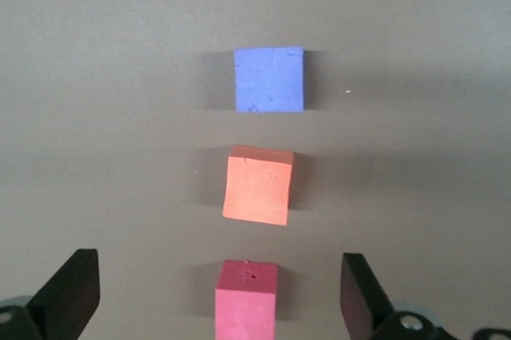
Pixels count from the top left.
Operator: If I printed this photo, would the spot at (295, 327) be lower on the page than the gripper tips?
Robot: Yes.
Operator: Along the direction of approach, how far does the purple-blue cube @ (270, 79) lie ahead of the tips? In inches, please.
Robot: About 8.5 in.
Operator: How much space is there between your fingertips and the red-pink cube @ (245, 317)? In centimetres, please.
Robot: The fingertips are 28.1 cm from the red-pink cube @ (245, 317).
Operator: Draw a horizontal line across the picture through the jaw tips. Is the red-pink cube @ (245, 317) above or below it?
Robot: The red-pink cube @ (245, 317) appears below the jaw tips in the picture.
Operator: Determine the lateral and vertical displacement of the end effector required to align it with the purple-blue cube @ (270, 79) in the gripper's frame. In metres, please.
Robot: The alignment correction needed for the purple-blue cube @ (270, 79) in the gripper's frame is 0.031 m right and 0.081 m up.
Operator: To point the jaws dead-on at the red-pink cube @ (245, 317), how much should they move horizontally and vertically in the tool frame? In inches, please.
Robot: The alignment correction needed for the red-pink cube @ (245, 317) in gripper coordinates is 0.4 in right and 6.1 in down.
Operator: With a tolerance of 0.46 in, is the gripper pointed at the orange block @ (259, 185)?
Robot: no
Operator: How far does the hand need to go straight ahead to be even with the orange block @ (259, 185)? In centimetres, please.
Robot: Still 22.3 cm.
